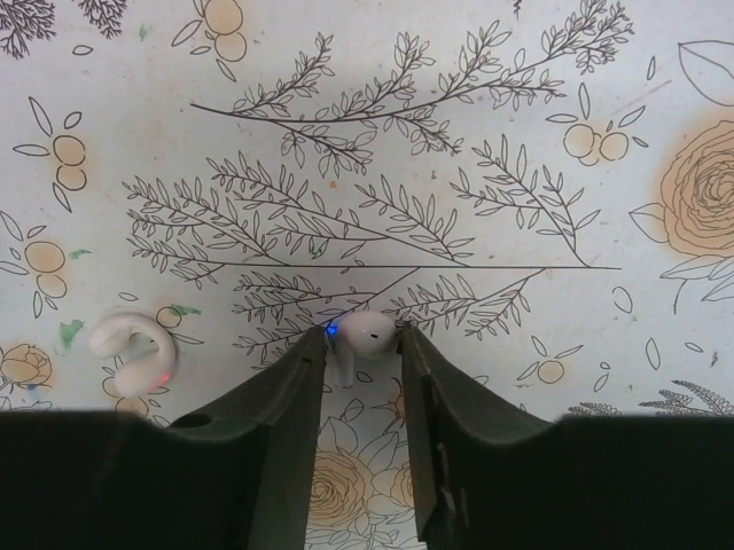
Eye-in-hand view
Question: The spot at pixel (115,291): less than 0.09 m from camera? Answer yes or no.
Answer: No

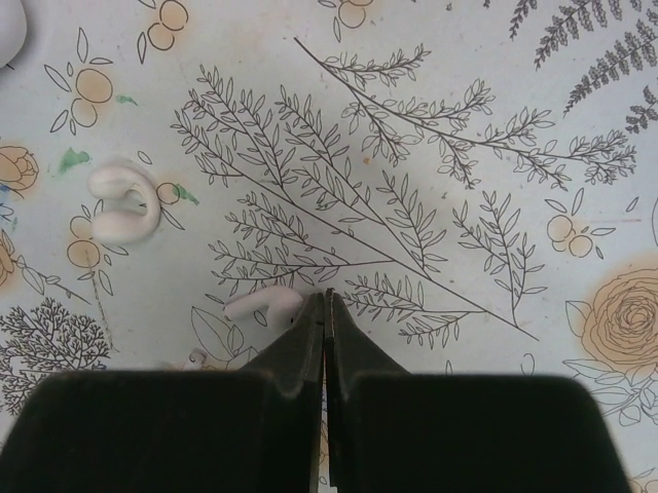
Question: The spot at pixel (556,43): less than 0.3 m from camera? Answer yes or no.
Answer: Yes

